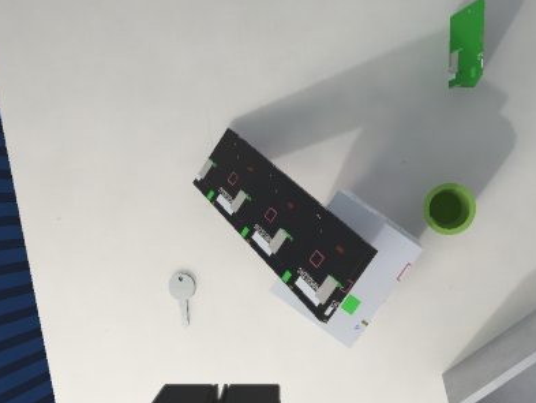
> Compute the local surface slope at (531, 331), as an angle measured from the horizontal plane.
roughly 90 degrees
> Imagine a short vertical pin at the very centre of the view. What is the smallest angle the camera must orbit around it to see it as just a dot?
roughly 12 degrees
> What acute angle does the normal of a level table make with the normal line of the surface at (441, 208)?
roughly 0 degrees
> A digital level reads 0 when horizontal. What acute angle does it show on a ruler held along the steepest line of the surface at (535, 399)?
roughly 0 degrees
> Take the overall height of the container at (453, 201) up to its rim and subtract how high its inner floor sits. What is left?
roughly 1.6 in
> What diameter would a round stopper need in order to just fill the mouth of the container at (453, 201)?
roughly 1.2 in
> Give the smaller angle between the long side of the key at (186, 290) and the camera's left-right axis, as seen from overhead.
roughly 84 degrees
